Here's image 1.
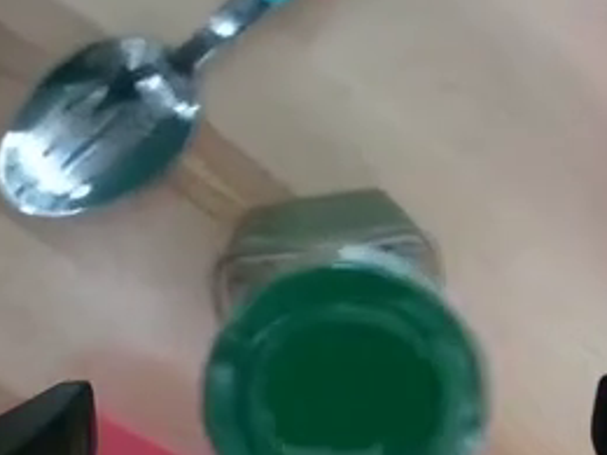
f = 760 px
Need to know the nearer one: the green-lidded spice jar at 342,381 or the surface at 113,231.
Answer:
green-lidded spice jar at 342,381
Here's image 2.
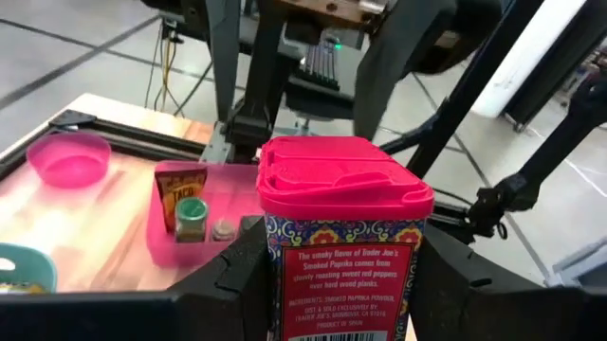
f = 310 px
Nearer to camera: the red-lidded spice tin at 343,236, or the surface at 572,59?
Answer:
red-lidded spice tin at 343,236
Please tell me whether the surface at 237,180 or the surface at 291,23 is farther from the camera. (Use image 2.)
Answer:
surface at 237,180
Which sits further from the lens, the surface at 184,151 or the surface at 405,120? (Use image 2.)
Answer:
surface at 405,120
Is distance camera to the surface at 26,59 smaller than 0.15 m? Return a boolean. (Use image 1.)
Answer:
False
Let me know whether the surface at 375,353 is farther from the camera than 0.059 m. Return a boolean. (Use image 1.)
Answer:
True
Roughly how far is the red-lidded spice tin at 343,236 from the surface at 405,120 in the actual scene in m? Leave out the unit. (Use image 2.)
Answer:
3.488
